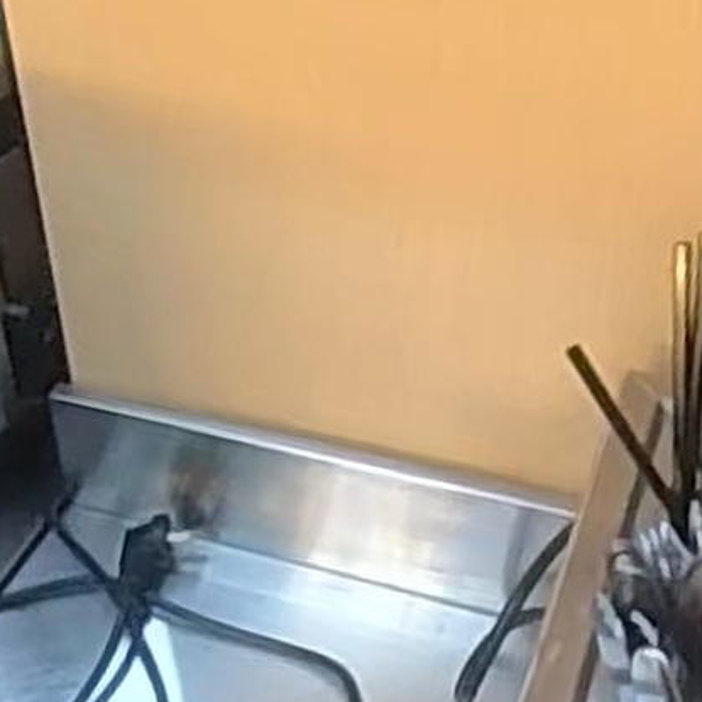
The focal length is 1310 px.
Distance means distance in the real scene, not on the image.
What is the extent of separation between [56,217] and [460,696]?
0.379 m

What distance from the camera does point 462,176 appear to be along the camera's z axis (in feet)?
2.267

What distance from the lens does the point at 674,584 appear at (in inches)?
19.86

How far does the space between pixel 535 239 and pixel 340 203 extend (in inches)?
4.35

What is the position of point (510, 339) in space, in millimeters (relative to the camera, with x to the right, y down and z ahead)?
(87, -6, 723)

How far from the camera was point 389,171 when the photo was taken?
0.703m

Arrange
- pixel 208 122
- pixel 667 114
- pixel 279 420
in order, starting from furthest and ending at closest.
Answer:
pixel 279 420 > pixel 208 122 > pixel 667 114

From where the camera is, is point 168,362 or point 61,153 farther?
point 168,362

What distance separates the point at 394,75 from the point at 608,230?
0.134 metres

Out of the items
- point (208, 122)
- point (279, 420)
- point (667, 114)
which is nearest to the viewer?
point (667, 114)

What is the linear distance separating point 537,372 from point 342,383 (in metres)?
0.130

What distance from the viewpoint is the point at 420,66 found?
668 millimetres

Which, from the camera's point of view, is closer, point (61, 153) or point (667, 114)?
point (667, 114)

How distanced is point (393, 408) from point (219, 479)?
6.92 inches

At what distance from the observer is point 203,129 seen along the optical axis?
2.407 ft

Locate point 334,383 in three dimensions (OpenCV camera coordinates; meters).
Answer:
(-0.010, 0.020, 0.802)

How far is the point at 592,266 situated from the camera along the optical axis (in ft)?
2.262

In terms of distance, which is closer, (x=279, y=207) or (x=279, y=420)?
(x=279, y=207)

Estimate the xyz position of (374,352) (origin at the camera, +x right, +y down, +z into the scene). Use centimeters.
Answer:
(1.4, 0.1, 77.2)

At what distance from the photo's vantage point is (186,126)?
737 mm

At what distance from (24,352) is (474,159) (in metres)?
0.369

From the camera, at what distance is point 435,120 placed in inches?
26.77

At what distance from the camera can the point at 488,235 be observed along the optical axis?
2.304 ft
